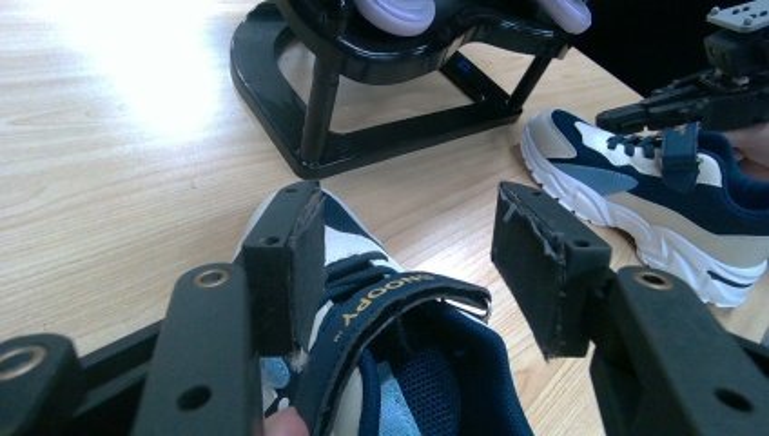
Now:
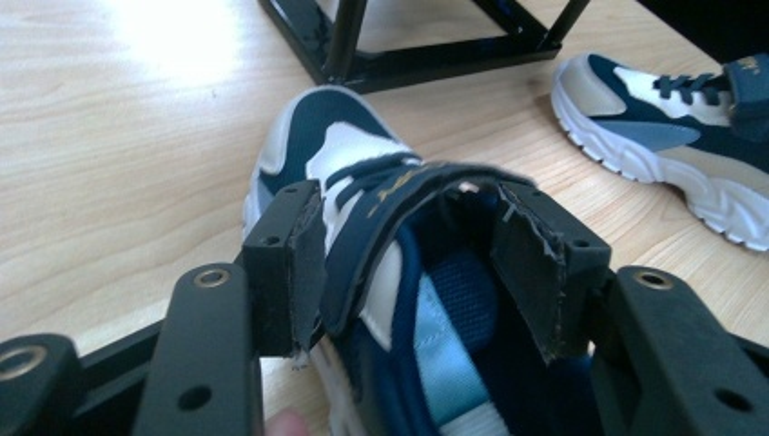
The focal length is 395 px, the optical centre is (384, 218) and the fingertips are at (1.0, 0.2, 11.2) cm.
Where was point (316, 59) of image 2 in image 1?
[290, 143]
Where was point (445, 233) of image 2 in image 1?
[413, 337]
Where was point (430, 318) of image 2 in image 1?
[397, 422]
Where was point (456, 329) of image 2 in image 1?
[423, 431]
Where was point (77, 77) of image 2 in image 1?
[60, 178]
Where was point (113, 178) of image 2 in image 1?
[93, 284]
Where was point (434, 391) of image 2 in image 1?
out of view
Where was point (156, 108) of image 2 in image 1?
[138, 203]
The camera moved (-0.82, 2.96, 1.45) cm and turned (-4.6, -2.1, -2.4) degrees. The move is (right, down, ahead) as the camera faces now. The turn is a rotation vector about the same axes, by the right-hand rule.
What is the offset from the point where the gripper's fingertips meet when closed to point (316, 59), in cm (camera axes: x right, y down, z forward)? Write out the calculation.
Same point in image 1: (290, 143)
Lens distortion: small
Corrected for the turn = (290, 143) rotated by (4.6, 2.1, 2.4) degrees = (307, 107)
Parallax in y = 107 − 59 = 48 px
Pixels from centre = 107 − 218 = -111 px
Depth = (focal length × move down − pixels from centre × move ahead) / parallax = (395 × 2.96 − (-111) × 1.45) / 48 = (1169.2 − (-160.95)) / 48 = 1330.15 / 48 = 27.7 cm
Right of the camera = (x − centre x) × depth / focal length = (316 − 384) × 27.7 / 395 = -4.8 cm
Down from the camera = (y − centre y) × depth / focal length = (59 − 218) × 27.7 / 395 = -11.2 cm
Offset = (right, down, depth) − fingertips = (-4.8, -11.2, 27.7) − (1.0, 0.2, 11.2) = (-5.8, -11.4, 16.5) cm
Between the fingers? no
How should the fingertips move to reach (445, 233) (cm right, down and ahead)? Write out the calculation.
Same point in image 1: (413, 337)
Lens distortion: small
Corrected for the turn = (413, 337) rotated by (4.6, 2.1, 2.4) degrees = (423, 305)
Parallax in y = 305 − 233 = 72 px
Pixels from centre = 305 − 218 = 87 px
Depth = (focal length × move down − pixels from centre × move ahead) / parallax = (395 × 2.96 − 87 × 1.45) / 72 = (1169.2 − 126.15) / 72 = 1043.05 / 72 = 14.5 cm
Right of the camera = (x − centre x) × depth / focal length = (445 − 384) × 14.5 / 395 = 2.2 cm
Down from the camera = (y − centre y) × depth / focal length = (233 − 218) × 14.5 / 395 = 0.6 cm
Offset = (right, down, depth) − fingertips = (2.2, 0.6, 14.5) − (1.0, 0.2, 11.2) = (1.2, 0.4, 3.3) cm
Between the fingers? no
